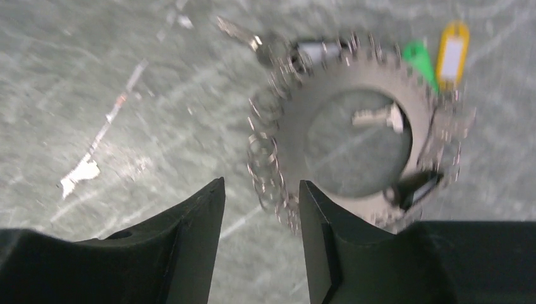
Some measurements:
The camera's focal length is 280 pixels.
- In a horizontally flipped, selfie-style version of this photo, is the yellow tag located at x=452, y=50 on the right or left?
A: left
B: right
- A
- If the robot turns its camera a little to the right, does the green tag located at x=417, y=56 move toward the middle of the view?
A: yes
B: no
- A
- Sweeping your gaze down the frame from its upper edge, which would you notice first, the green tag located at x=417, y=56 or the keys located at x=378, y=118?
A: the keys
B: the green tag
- B
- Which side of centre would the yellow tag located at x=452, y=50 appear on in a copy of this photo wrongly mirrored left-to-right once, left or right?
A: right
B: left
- B
